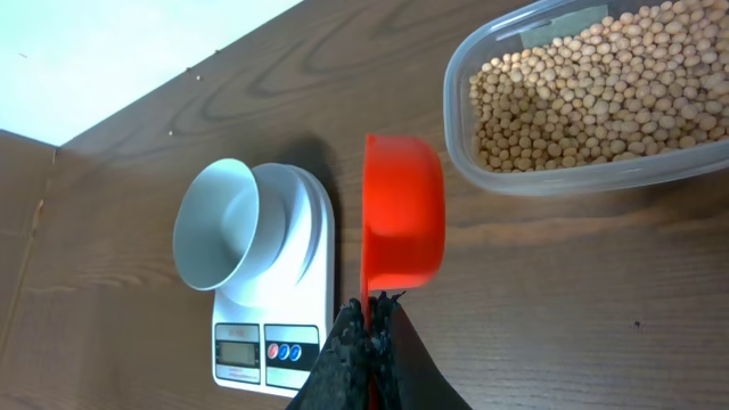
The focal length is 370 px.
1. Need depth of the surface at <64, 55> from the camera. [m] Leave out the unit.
0.58
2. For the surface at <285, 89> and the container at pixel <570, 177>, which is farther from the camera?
surface at <285, 89>
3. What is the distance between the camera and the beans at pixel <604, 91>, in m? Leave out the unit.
0.21
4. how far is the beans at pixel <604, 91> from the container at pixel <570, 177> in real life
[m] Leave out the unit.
0.06
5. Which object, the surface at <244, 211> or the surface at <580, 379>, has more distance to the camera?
surface at <244, 211>
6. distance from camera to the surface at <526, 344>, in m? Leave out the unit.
0.25
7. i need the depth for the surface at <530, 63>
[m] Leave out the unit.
0.24
